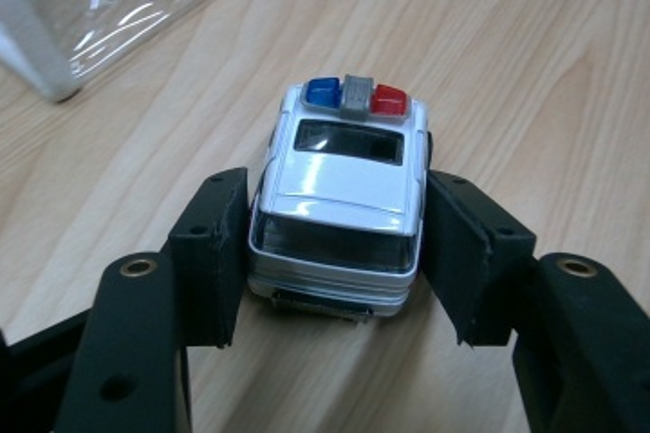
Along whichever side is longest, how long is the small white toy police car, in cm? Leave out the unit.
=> 5.7
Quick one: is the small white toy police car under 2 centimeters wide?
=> no
